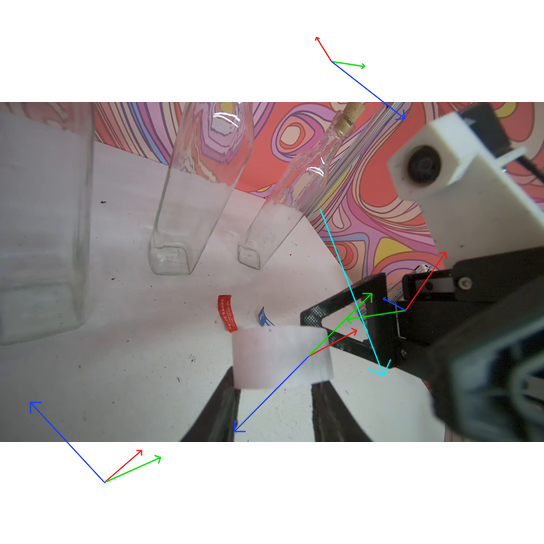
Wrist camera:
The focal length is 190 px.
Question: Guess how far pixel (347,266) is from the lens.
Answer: It's roughly 72.5 cm from the lens.

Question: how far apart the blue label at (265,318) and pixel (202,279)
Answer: roughly 11.6 cm

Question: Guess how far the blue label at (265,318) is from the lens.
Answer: Depth: 31.1 cm.

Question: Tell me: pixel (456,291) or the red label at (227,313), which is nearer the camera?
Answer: Pixel (456,291) is in front.

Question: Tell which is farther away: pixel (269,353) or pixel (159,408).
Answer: Pixel (159,408) is further.

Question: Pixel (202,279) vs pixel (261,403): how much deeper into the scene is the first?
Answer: 6.1 cm behind.

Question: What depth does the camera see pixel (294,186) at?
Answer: 28.0 cm or so.

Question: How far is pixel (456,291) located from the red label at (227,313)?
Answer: 24.7 cm

